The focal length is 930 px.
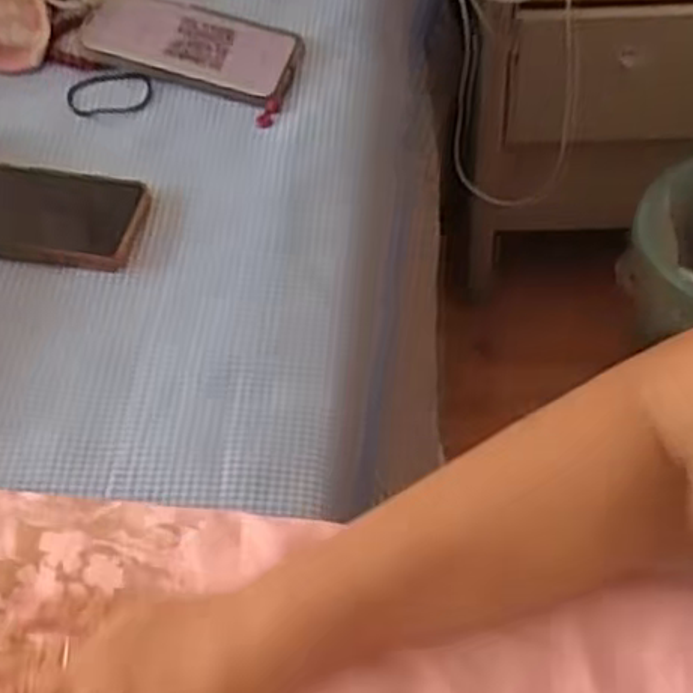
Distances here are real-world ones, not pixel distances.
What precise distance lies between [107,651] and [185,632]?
40 mm

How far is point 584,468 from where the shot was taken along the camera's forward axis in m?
0.405

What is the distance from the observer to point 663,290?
3.336 ft

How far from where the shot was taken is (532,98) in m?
1.063

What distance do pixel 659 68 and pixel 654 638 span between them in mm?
768

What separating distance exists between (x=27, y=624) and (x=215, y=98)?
0.442 meters

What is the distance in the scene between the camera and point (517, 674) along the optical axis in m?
0.425

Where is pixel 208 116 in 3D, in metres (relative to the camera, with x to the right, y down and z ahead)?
(-0.105, -0.167, 0.745)

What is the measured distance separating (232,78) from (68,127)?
0.426 ft

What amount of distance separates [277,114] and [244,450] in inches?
11.56

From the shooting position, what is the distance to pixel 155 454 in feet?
1.817

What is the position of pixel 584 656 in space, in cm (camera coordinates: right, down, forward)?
(11.4, 14.9, 42.6)

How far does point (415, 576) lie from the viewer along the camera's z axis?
1.343 ft

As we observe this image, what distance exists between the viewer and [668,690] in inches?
16.39

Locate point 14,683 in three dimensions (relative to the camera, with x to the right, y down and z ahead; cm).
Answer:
(-16.3, 16.5, 43.2)

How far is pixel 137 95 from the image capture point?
0.755 metres

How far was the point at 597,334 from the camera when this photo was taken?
116.5cm
